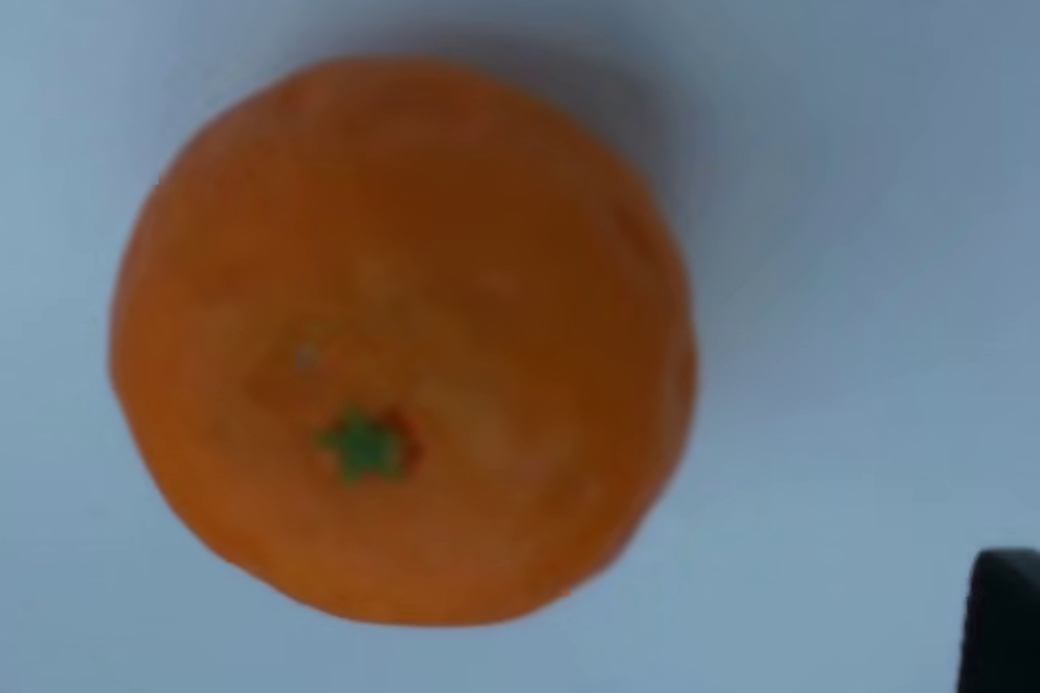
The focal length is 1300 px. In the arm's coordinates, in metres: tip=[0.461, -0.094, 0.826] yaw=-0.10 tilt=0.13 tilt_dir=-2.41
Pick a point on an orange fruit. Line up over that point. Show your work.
Orange fruit: pixel (402, 344)
Going straight down, the gripper lands at: (476, 417)
Gap right in the image ≈ -0.009 m
Gap up in the image ≈ 0.008 m
Image right, in the arm's axes = (cos(yaw), sin(yaw)) = (cos(-0.10), sin(-0.10)) = (0.995, -0.100)
Image up, in the arm's axes = (-sin(yaw), cos(yaw)) = (0.100, 0.995)
Move = gap right × image right + gap up × image up = -0.009 × (0.995, -0.100) + 0.008 × (0.100, 0.995) = (-0.008, 0.009) m
New position = tip + move = (0.461, -0.094) + (-0.008, 0.009) = (0.453, -0.085) m
Length of the move = √((-0.008)² + 0.009²) = 0.012 m
Lined up already (within 0.02 m)? 0.012 < 0.02, so yes
